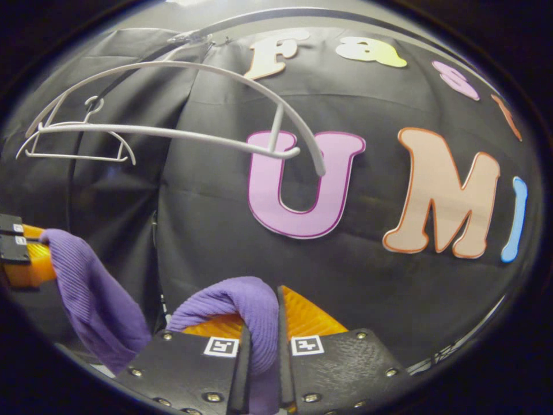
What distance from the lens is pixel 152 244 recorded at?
1.821 feet

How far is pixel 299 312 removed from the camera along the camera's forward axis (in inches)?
3.71

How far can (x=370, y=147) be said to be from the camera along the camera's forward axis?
1.149ft

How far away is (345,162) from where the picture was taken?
37.7 centimetres

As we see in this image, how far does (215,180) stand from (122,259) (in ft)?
1.53

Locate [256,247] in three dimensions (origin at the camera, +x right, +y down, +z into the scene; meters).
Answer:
(-0.054, 0.126, 0.497)

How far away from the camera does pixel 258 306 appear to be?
0.310ft

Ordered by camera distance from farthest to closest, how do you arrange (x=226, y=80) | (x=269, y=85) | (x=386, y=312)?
(x=226, y=80), (x=269, y=85), (x=386, y=312)

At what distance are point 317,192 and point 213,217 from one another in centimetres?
31.1

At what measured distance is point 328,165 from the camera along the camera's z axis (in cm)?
39.8

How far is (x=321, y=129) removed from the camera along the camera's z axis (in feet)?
1.31

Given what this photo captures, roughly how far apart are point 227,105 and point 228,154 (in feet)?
0.70

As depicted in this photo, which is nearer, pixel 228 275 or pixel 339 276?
pixel 339 276

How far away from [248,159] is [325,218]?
277 millimetres

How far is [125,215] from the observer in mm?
464

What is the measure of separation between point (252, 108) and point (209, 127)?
160 millimetres

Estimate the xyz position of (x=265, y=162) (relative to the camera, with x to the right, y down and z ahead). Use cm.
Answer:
(-2.9, -13.7, 48.2)

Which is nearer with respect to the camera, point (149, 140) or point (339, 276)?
point (339, 276)

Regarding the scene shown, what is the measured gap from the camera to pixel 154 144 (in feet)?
1.66

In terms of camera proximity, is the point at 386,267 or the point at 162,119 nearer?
the point at 386,267

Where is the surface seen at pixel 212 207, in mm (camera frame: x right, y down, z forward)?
(-191, 0, 525)

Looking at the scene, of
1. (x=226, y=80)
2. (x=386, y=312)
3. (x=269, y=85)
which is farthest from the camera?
(x=226, y=80)

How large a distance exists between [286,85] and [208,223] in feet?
1.74
